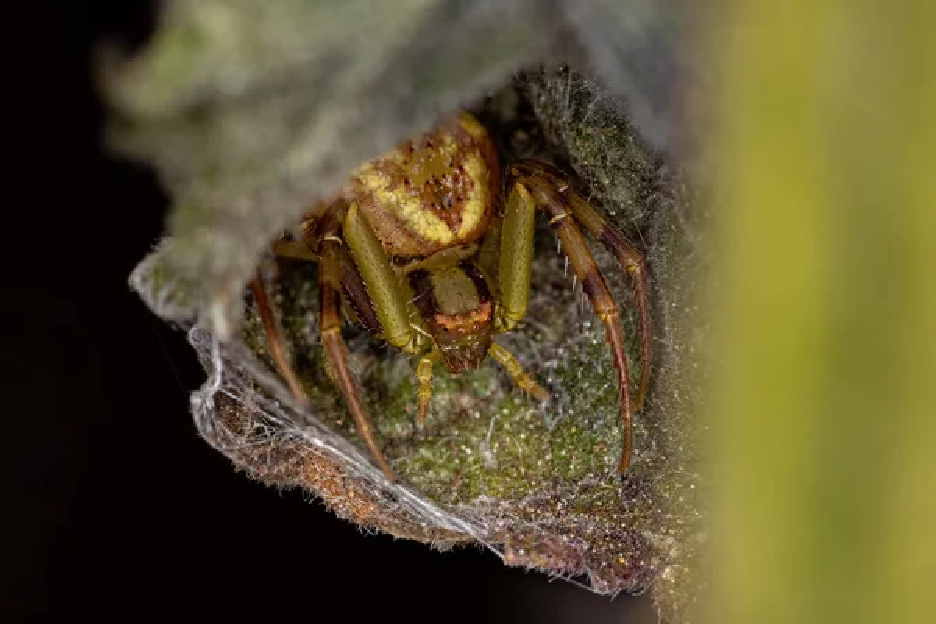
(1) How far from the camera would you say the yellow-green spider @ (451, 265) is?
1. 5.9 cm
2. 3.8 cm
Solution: 1
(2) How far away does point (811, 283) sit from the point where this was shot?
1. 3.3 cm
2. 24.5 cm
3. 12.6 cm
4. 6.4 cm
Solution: 1
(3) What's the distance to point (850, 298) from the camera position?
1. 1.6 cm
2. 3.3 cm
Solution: 2
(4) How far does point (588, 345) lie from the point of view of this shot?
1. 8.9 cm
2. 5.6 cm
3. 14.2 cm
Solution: 2
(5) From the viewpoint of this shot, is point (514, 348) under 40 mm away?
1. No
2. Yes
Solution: 1
